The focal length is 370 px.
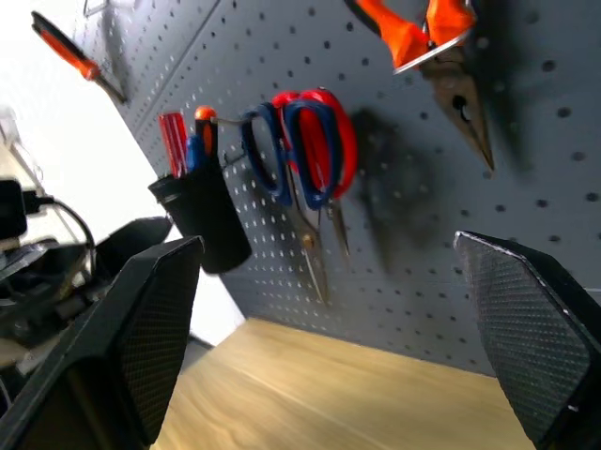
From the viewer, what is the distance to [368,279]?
14.55 inches

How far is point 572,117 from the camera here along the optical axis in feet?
0.586

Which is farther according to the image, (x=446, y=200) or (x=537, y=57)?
(x=446, y=200)

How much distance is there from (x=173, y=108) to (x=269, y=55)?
219 mm

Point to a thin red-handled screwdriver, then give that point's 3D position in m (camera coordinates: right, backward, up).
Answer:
(172, 140), at (-0.120, -0.361, 0.083)

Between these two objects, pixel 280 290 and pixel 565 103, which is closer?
pixel 565 103

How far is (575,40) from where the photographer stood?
163 millimetres

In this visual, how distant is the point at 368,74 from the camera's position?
24.3 centimetres

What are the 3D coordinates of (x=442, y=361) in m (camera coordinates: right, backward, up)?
(0.143, -0.355, -0.133)

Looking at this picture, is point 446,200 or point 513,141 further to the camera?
point 446,200

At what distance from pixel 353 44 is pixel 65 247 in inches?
8.76

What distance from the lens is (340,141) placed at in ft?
0.802

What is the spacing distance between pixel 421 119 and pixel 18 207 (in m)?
0.250

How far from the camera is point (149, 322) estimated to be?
68 millimetres

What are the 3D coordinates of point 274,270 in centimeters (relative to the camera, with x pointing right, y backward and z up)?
(-2.8, -52.2, -6.5)

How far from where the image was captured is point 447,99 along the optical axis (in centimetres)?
19.2

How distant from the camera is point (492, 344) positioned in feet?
0.283

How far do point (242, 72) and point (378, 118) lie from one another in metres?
0.145
